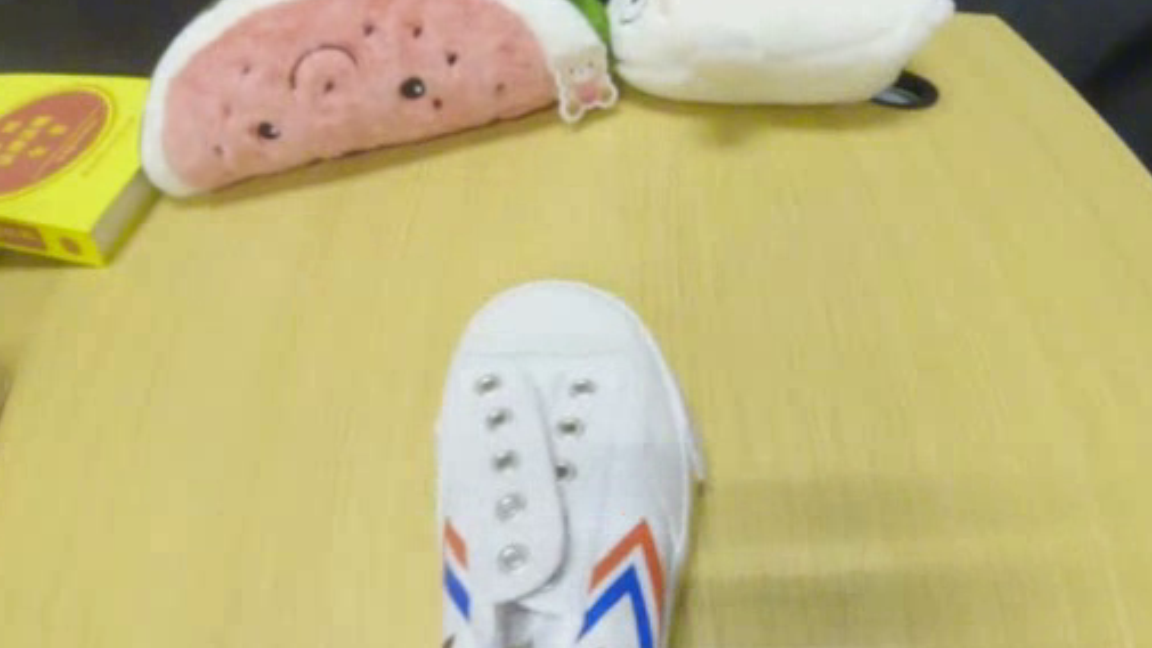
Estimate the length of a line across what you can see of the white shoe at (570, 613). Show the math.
Actual size ≈ 5.7 cm
Endpoints: (443, 613), (669, 613)
Size in pixels = 669 - 443 = 226 px
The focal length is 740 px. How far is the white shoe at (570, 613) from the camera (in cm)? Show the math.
Depth = focal length * actual size / size in pixels = 740 * 5.7 / 226 = 18.7 cm
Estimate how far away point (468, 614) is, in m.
0.169
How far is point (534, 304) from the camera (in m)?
0.241
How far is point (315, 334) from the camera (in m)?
0.316
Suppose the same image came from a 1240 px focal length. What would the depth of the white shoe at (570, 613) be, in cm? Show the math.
Depth = focal length * actual size / size in pixels = 1240 * 5.7 / 226 = 31.3 cm
